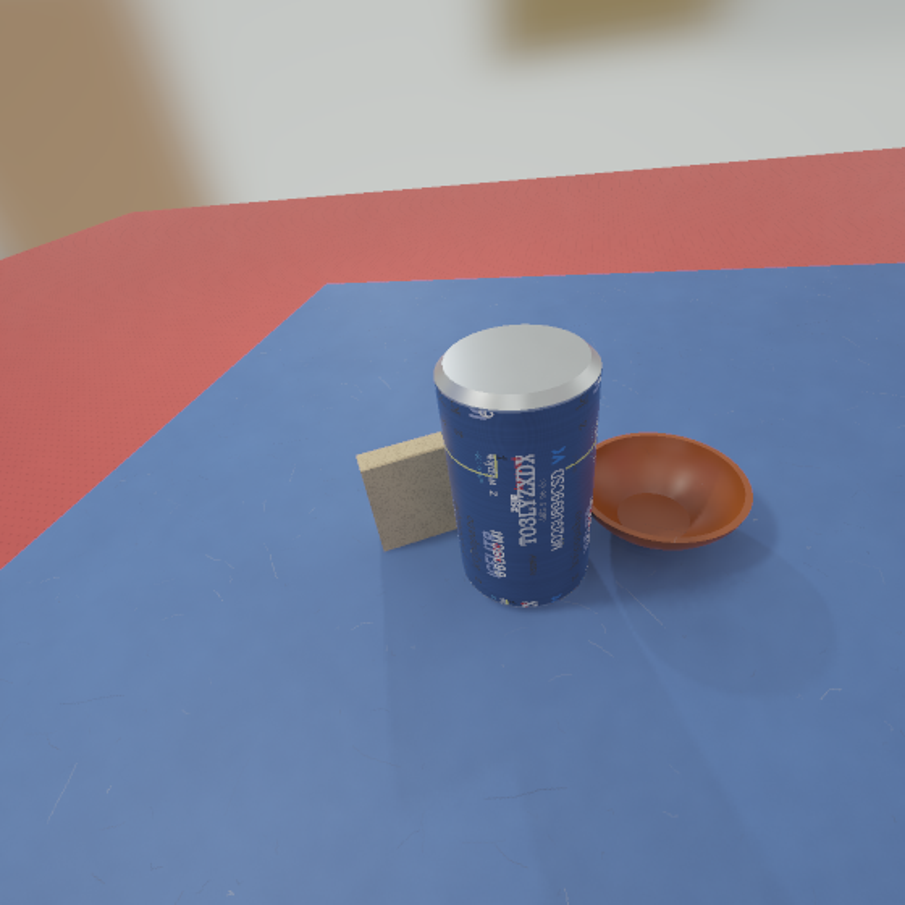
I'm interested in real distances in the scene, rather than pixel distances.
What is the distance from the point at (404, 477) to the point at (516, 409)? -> 10.3 centimeters.
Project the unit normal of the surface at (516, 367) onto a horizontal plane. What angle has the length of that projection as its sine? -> 0 degrees.
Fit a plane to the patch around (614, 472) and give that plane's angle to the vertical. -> 43 degrees.
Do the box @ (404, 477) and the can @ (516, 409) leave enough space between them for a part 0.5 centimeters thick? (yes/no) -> Yes.
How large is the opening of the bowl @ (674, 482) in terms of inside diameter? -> 8.1 centimeters.
